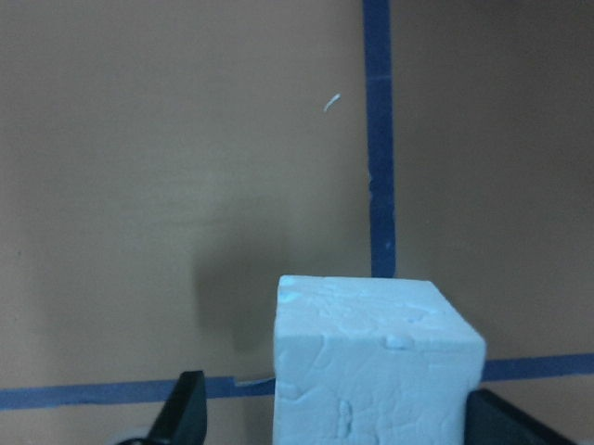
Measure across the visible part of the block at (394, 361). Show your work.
Actual size ≈ 6.2 cm
Edges: (273, 360), (484, 362)
Apparent size = √((484 - 273)² + (362 - 360)²) = 211 px
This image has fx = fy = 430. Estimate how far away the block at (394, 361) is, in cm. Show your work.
Distance from the camera = focal length × actual size / apparent size = 430 × 6.2 / 211 = 12.6 cm
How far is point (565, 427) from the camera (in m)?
0.189
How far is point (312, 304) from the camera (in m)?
0.139
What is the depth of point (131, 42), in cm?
15.8
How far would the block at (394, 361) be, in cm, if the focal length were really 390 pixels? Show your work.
Distance from the camera = focal length × actual size / apparent size = 390 × 6.2 / 211 = 11.5 cm
